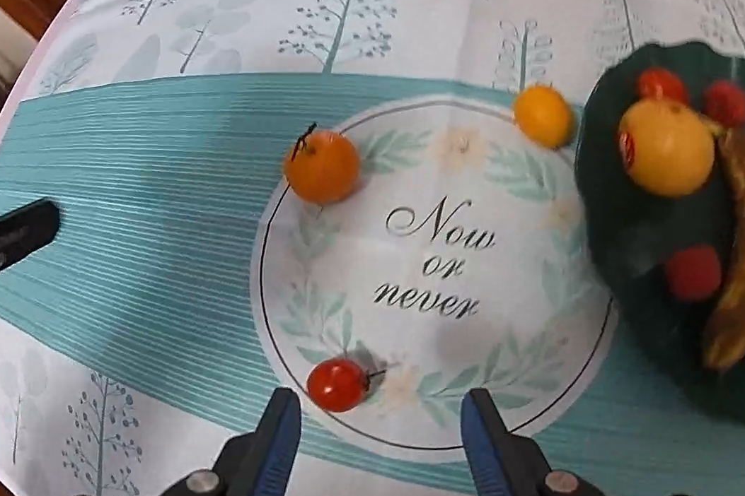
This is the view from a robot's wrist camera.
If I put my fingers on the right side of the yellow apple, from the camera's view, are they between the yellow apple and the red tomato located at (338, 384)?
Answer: no
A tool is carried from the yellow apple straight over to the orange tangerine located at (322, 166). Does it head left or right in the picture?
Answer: left
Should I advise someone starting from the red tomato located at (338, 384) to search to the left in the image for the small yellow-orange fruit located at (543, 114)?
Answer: no
